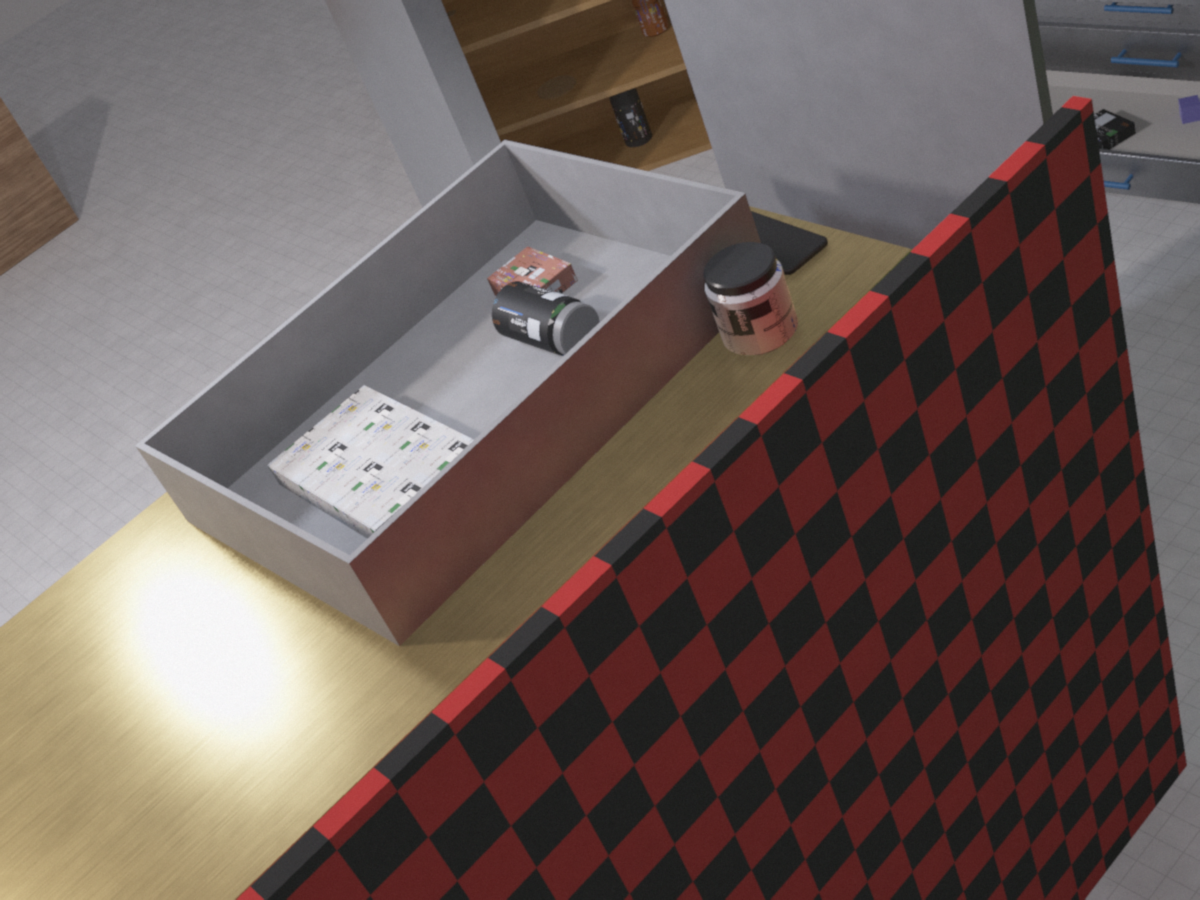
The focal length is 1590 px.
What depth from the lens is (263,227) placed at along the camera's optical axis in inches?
158.56

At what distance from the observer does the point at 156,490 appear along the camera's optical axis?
10.859 ft

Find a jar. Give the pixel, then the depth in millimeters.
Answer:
[542,317], 1769 millimeters

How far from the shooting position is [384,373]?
1900 mm

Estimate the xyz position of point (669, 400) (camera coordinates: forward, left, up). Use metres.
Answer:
(1.691, -0.074, 0.053)

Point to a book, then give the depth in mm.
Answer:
[366, 459], 1730 mm

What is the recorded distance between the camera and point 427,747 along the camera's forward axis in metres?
1.12

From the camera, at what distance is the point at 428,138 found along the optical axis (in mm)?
3284

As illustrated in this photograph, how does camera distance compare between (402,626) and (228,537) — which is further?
(228,537)

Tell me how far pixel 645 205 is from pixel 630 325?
0.846 ft

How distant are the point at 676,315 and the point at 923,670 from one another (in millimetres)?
453

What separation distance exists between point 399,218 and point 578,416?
7.582 feet

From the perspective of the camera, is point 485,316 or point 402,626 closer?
point 402,626

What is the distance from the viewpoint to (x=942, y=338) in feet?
4.58

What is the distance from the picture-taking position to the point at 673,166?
11.811ft

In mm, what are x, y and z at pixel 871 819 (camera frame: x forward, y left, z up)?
(1566, -268, -365)

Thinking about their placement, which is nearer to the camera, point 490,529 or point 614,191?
point 490,529

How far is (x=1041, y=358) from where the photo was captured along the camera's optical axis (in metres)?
1.52

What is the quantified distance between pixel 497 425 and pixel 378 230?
2.37 meters
